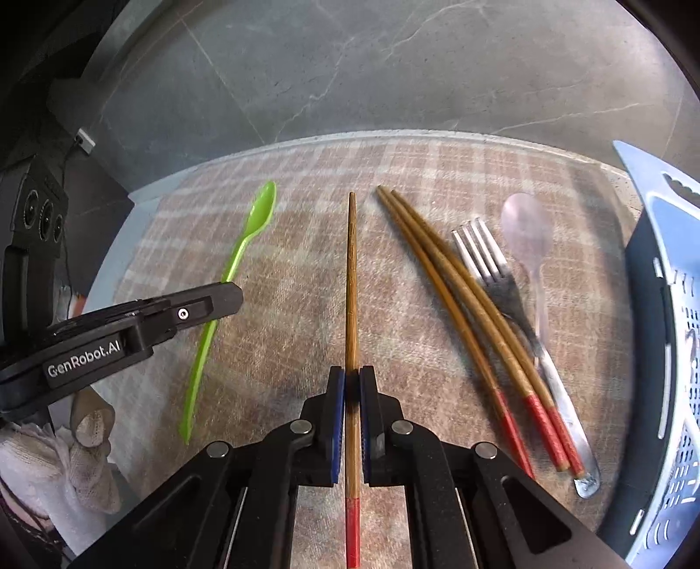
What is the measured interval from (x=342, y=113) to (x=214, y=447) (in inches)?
14.26

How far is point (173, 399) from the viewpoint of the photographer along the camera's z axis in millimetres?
170

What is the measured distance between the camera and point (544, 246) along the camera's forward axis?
13.7cm

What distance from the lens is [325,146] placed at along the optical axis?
0.799ft

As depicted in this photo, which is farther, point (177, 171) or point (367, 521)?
point (177, 171)

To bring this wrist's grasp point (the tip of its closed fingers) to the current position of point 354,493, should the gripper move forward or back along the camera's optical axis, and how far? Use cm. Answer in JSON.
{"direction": "back", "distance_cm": 2.9}

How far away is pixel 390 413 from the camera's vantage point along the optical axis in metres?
0.09

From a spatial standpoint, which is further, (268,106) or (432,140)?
(268,106)

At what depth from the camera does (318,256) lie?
0.599 feet

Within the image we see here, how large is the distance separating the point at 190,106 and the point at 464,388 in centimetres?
51.5

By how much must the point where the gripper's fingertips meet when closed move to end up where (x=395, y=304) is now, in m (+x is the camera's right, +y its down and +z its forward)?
(0.024, -0.036, 0.024)

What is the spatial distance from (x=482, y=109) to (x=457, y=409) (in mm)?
301

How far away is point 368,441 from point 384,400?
0.02m

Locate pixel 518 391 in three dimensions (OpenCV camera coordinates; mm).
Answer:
(82, 43, 109)

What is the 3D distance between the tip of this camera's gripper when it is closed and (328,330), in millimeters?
39

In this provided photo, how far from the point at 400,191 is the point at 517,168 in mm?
102

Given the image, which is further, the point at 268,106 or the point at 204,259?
the point at 268,106

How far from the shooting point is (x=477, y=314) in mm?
130

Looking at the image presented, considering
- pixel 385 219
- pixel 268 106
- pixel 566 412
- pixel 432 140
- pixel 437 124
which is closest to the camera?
pixel 566 412

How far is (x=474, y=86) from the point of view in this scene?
0.638 ft

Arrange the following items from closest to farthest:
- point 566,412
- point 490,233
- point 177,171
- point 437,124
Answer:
point 566,412 → point 490,233 → point 437,124 → point 177,171

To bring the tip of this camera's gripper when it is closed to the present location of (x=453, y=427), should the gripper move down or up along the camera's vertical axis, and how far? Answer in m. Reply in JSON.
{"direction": "down", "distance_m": 0.025}

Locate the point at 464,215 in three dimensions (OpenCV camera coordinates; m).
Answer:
(0.076, -0.059, 0.163)

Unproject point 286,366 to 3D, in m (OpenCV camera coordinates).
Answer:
(-0.039, 0.038, 0.157)

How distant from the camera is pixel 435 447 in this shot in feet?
0.22

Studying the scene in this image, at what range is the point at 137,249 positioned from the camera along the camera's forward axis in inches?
11.29

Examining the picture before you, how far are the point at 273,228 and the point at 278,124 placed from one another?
23.6 cm
